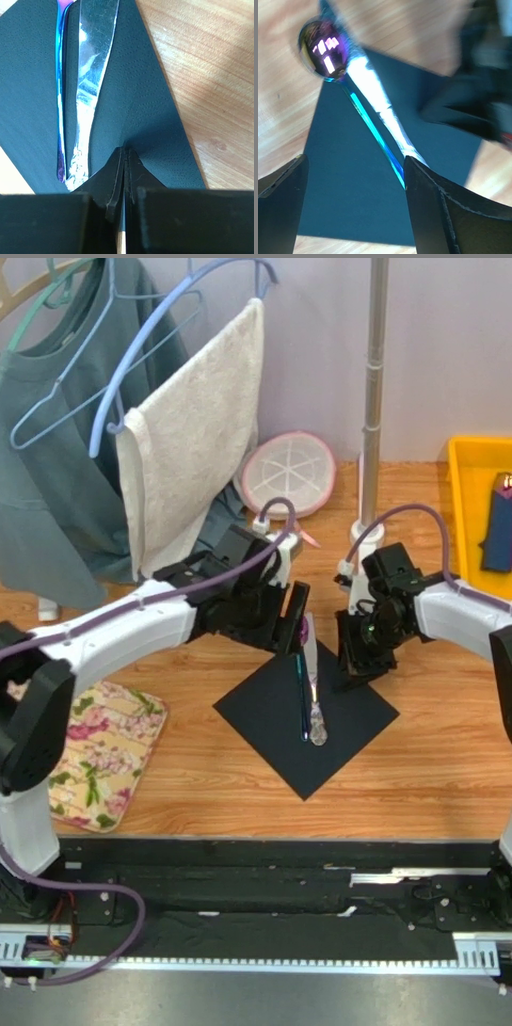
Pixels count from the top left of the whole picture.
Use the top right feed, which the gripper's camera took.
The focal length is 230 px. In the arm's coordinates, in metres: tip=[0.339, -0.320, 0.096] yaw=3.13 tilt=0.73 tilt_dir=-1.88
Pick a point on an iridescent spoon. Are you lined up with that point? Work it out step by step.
Iridescent spoon: at (324, 49)
Where the gripper would land if it went straight down: (335, 136)
Error right in the picture: about -0.013 m
Error up in the picture: about 0.074 m
Picture right, in the arm's axes = (cos(yaw), sin(yaw)) = (cos(3.13), sin(3.13)) = (-1.000, 0.012)
Picture up, in the arm's axes = (-sin(yaw), cos(yaw)) = (-0.012, -1.000)
Move = error right * picture right + error up * picture up = -0.013 * (-1.000, 0.012) + 0.074 * (-0.012, -1.000) = (0.012, -0.074) m
Target = tip + move = (0.339, -0.320) + (0.012, -0.074) = (0.351, -0.394) m
Distance to move = sqrt(0.012^2 + (-0.074)^2) = 0.075 m
Lined up (within 0.02 m)? 0.075 >= 0.02, so no
